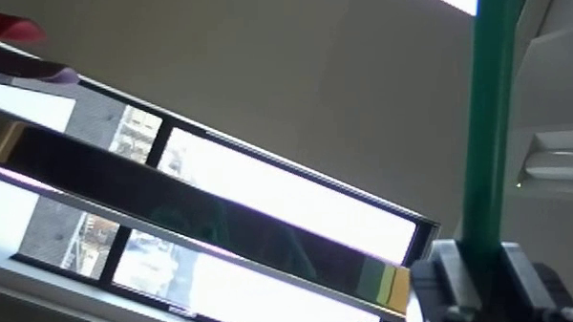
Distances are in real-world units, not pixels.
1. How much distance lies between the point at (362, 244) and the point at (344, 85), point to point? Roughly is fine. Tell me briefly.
Just about 3 ft.
